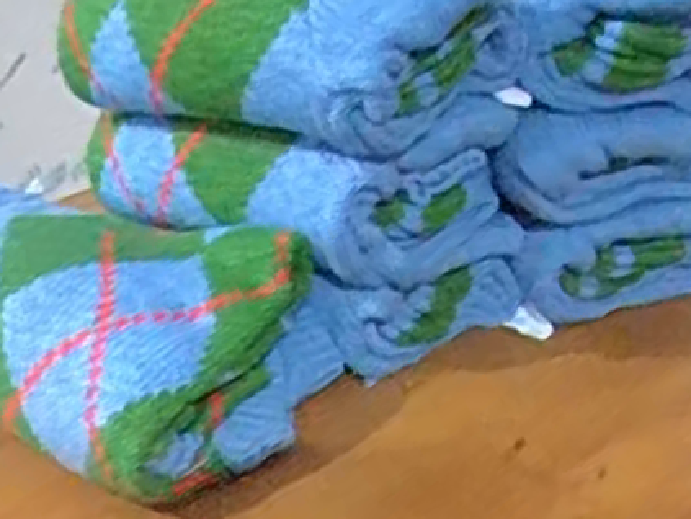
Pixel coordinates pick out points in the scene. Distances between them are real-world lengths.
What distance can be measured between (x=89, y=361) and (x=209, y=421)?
0.069 meters

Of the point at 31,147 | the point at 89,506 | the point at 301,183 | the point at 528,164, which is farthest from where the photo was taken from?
the point at 31,147

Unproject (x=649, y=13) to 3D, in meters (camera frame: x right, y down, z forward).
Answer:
(0.188, -0.152, 0.709)

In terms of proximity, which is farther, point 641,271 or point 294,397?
point 641,271

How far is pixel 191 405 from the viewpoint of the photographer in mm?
598

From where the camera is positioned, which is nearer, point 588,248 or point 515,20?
point 515,20

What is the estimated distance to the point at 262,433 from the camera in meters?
0.626

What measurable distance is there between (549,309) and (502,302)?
3.6cm

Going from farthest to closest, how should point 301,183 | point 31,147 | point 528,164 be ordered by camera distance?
point 31,147, point 528,164, point 301,183

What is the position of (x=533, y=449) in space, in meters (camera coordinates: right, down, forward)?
(0.107, 0.108, 0.658)

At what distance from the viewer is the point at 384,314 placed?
0.702 meters

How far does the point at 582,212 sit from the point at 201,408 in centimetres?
29.1

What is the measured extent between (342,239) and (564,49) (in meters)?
0.187

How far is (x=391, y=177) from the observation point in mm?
658

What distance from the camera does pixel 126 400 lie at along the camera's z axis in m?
0.576

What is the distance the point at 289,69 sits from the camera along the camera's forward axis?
61.0cm

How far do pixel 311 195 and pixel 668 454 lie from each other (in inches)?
9.86

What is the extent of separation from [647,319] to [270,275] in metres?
0.289

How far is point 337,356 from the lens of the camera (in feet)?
2.276

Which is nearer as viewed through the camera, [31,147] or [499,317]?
[499,317]

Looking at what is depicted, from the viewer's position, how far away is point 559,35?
2.306 ft

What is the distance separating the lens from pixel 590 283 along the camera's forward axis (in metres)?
0.774

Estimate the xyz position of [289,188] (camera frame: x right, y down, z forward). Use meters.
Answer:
(-0.031, -0.041, 0.668)
